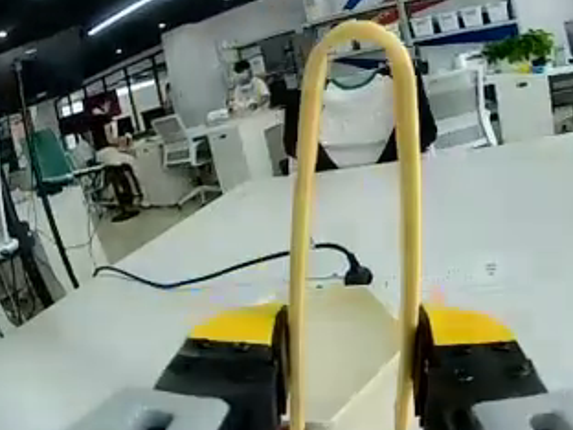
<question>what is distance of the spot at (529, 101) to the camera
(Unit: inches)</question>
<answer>83.9 inches, roughly.</answer>
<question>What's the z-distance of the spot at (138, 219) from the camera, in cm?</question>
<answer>It's about 394.3 centimetres away.</answer>
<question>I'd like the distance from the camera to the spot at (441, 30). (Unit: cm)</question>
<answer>Estimated at 399.1 centimetres.</answer>
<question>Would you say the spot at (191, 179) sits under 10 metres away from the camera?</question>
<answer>yes</answer>
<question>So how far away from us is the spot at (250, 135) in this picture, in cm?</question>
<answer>Maybe 351.9 centimetres.</answer>
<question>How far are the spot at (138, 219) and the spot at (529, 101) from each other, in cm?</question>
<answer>Somewhere around 376.2 centimetres.</answer>
